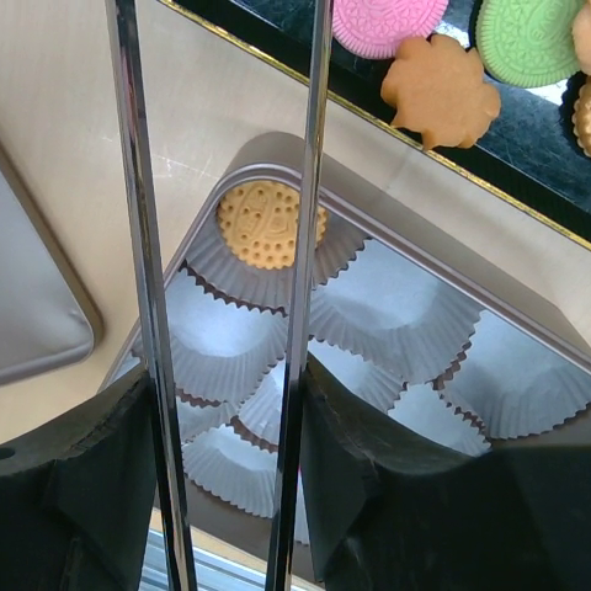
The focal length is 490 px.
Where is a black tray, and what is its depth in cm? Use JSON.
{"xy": [528, 160], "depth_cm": 19.3}
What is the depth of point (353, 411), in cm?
9.5
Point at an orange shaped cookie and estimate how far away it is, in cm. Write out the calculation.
Position in the image: (440, 95)
Opposite edges: (395, 60), (488, 127)
Span in the image = sqrt((488 - 395)^2 + (127 - 60)^2) = 115 px
Actual span ≈ 4.0 cm
Distance from the camera = focal length * actual span / span in the image = 490 * 4.0 / 115 = 17.0 cm
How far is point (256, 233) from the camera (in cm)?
21.2
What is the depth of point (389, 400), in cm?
23.6
